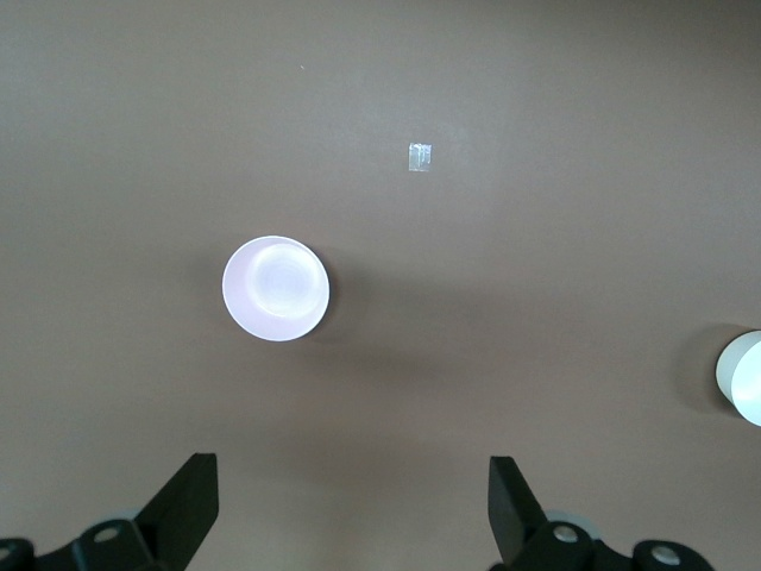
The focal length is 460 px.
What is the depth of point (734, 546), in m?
0.637
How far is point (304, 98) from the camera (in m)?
0.510
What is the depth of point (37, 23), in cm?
49.5
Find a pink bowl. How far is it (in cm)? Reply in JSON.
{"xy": [276, 289], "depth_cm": 55.7}
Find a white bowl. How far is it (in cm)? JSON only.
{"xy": [743, 378], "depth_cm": 54.4}
